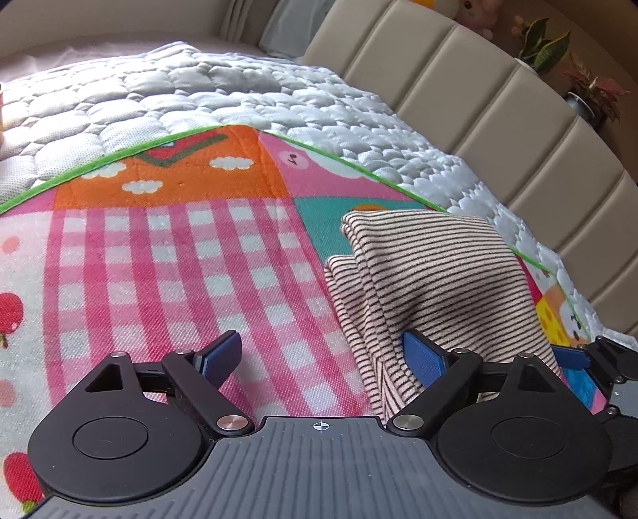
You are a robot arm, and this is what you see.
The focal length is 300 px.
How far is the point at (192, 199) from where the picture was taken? The z-distance from the camera to the point at (192, 199) is 200 millimeters.
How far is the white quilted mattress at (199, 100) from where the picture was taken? The z-distance from the camera to the white quilted mattress at (199, 100) is 324 millimeters.
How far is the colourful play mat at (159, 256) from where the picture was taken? The z-distance from the camera to the colourful play mat at (159, 256) is 160 millimeters.
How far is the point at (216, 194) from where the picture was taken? The z-distance from the camera to the point at (216, 194) is 213 millimeters.
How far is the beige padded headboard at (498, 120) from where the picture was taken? The z-distance from the camera to the beige padded headboard at (498, 120) is 555 millimeters.
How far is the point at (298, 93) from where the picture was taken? The z-distance from the camera to the point at (298, 93) is 475 millimeters.
